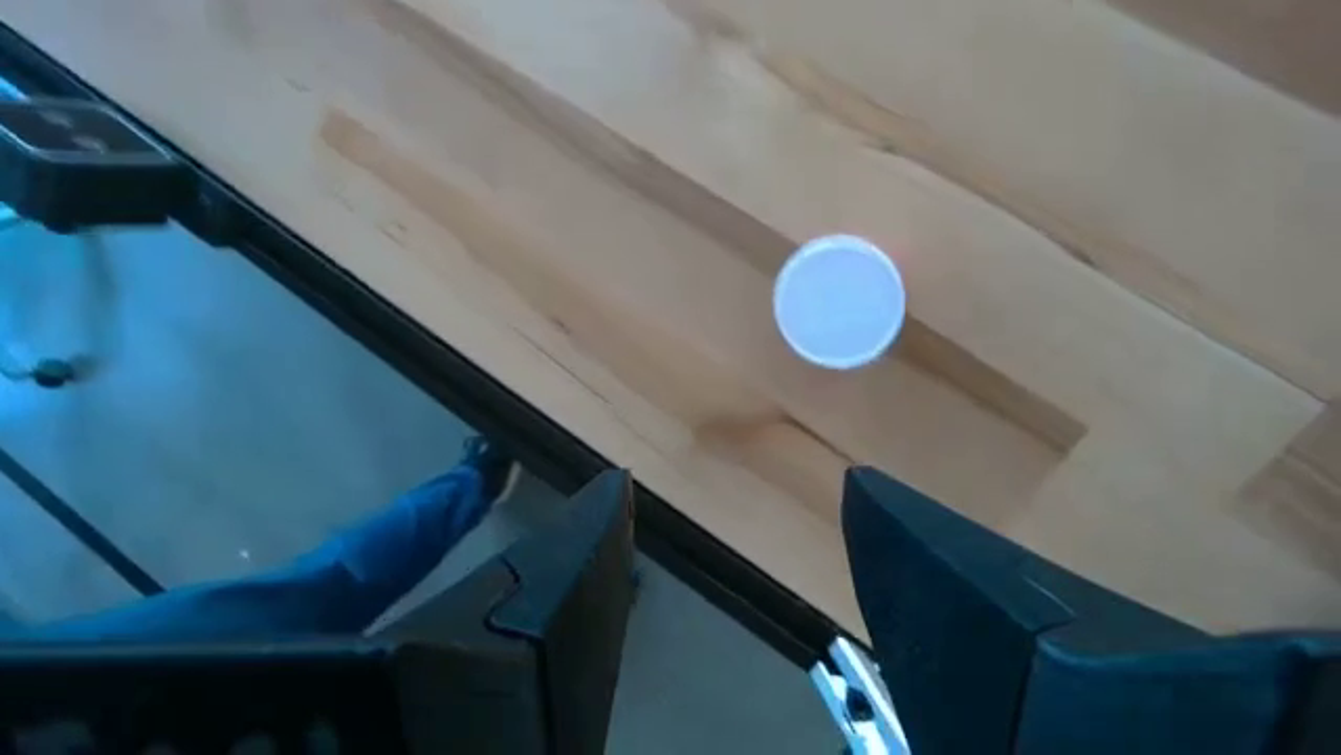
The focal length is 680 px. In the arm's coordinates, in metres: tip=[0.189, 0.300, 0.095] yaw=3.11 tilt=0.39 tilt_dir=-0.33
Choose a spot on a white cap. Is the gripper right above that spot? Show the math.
White cap: at (841, 300)
Spot straight below the gripper: (846, 361)
Offset right in the image ≈ 0.006 m
Offset up in the image ≈ 0.026 m
Image right, in the arm's axes = (cos(yaw), sin(yaw)) = (cos(3.11), sin(3.11)) = (-1.000, 0.032)
Image up, in the arm's axes = (-sin(yaw), cos(yaw)) = (-0.032, -1.000)
Move = offset right × image right + offset up × image up = 0.006 × (-1.000, 0.032) + 0.026 × (-0.032, -1.000) = (-0.007, -0.026) m
Goal = tip + move = (0.189, 0.300) + (-0.007, -0.026) = (0.182, 0.274) m
Length of the move = √((-0.007)² + (-0.026)²) = 0.027 m
Lined up (within 0.02 m)? 0.027 ≥ 0.02, so no
